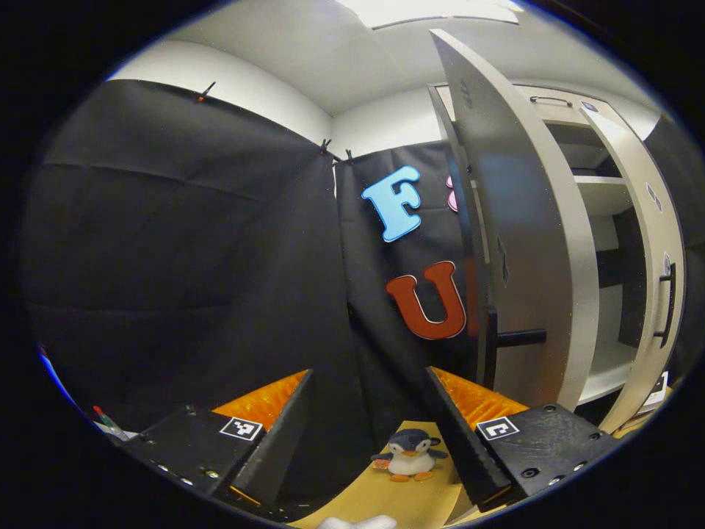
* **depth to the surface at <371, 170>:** 109.3cm
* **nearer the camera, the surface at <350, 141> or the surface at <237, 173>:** The surface at <237, 173>
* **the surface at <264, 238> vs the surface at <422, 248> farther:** The surface at <422, 248>
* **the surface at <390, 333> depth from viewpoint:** 100.7cm
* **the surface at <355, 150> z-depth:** 163.9cm
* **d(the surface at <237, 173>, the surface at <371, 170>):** 68.5cm
